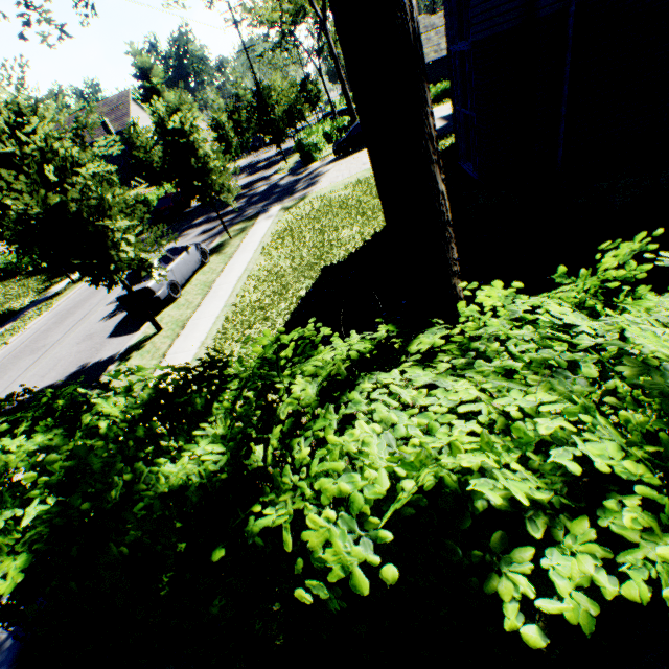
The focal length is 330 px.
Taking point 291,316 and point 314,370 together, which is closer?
point 314,370

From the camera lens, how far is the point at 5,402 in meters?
4.28

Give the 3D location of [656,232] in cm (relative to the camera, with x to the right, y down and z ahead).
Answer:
(243, -77, 252)

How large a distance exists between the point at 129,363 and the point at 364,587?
36.0 ft

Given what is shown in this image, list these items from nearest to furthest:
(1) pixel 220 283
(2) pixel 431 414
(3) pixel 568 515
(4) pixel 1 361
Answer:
(3) pixel 568 515, (2) pixel 431 414, (1) pixel 220 283, (4) pixel 1 361

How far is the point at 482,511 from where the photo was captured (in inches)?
69.6

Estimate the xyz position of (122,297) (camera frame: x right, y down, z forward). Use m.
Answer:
(-7.88, -1.38, 12.45)

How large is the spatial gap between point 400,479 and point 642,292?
275cm

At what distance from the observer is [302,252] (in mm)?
13258

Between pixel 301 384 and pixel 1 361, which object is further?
pixel 1 361

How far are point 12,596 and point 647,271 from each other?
9840 millimetres

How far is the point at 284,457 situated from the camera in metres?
2.00

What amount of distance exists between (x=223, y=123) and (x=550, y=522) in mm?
53384

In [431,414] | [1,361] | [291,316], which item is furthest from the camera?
[1,361]

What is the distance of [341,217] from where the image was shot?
14383 millimetres

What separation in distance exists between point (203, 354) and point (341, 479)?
28.3 ft

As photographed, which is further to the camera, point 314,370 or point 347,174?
point 347,174

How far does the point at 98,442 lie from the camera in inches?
102

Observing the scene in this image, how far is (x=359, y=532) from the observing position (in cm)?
155

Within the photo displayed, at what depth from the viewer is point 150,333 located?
11.5 meters

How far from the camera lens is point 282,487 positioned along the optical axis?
1956mm

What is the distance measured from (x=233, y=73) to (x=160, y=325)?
73.4 metres

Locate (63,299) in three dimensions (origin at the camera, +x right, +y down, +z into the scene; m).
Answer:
(-15.03, -1.94, 18.53)
